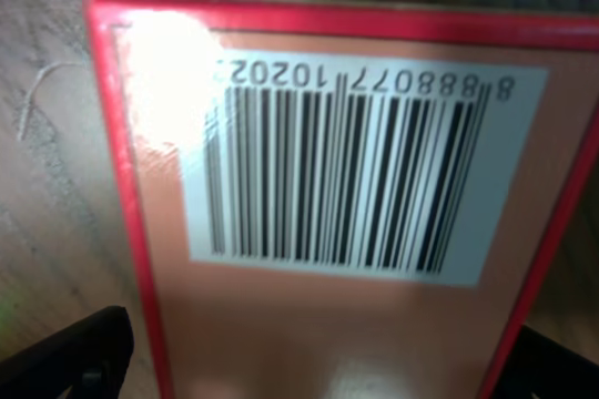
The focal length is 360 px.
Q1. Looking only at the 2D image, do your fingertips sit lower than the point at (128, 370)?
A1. no

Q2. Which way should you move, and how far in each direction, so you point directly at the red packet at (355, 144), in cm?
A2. right: 0.8, then up: 6.0

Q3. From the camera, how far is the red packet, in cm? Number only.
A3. 4.1

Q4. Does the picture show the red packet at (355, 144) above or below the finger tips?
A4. above

